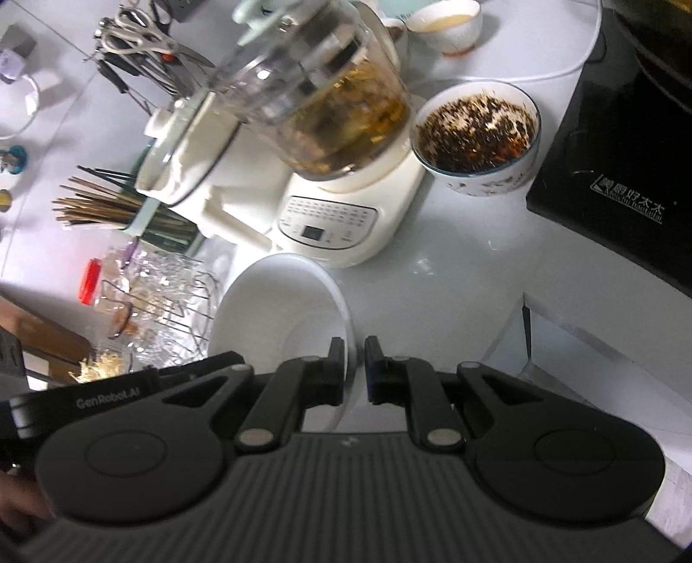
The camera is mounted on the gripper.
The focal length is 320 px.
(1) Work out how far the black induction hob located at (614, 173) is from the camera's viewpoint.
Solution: 20.1 cm
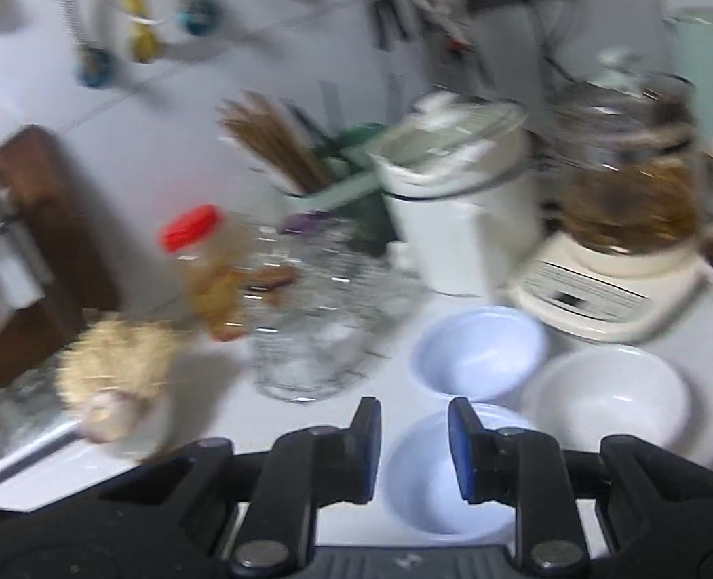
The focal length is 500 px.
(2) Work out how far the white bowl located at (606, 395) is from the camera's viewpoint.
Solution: 36.4 cm
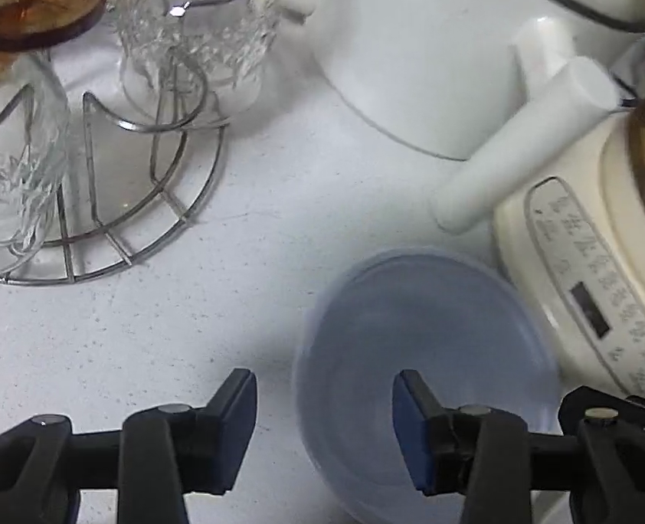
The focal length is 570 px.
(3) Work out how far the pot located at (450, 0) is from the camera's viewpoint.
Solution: 22.1 cm
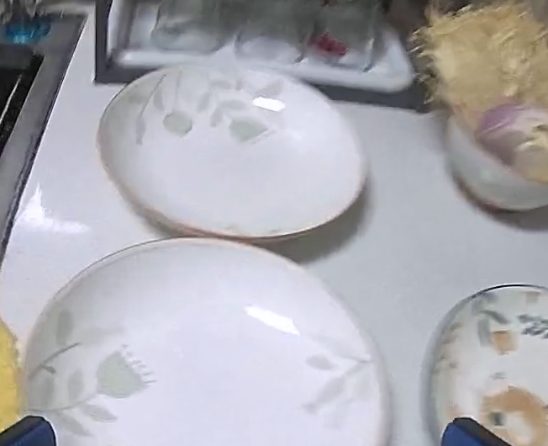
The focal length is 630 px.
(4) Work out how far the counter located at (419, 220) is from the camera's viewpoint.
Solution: 46.1 cm
